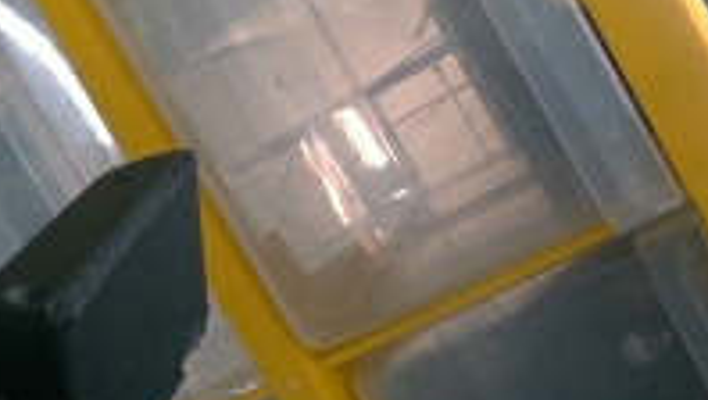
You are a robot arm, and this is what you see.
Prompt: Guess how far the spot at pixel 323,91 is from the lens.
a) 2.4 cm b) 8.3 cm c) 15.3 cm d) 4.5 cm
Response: c

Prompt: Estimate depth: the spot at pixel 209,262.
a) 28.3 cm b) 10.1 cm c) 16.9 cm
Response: c

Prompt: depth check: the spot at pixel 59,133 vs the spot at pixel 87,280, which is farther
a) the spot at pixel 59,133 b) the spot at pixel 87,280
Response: a

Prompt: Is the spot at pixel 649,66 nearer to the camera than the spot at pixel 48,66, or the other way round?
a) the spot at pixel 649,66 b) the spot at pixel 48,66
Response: a

